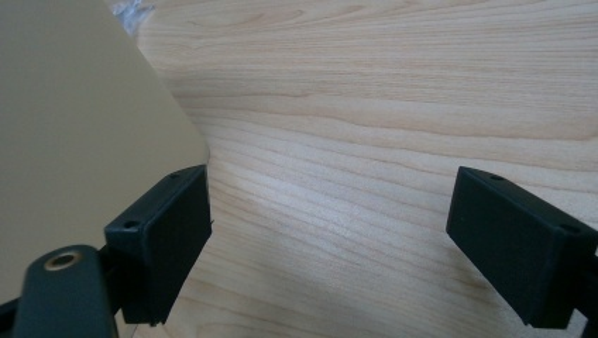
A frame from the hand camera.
> From where this photo was taken, how far away is the cream square tub at pixel (71, 134)? Roughly is fine.
9 centimetres.
> i need the depth for the surface at (199, 309)
Roughly is fine.
12 centimetres.
> Work out whether the surface at (195, 88) or the surface at (257, 295) is the more distant one.
The surface at (195, 88).
> Distance of the surface at (181, 142) from the lens? Roughly is fine.
15 centimetres.
> How far off is the surface at (124, 62) from the cream square tub at pixel (71, 134)? Roughly is fine.
3 centimetres.
> depth of the surface at (124, 62)
Roughly is fine.
11 centimetres.
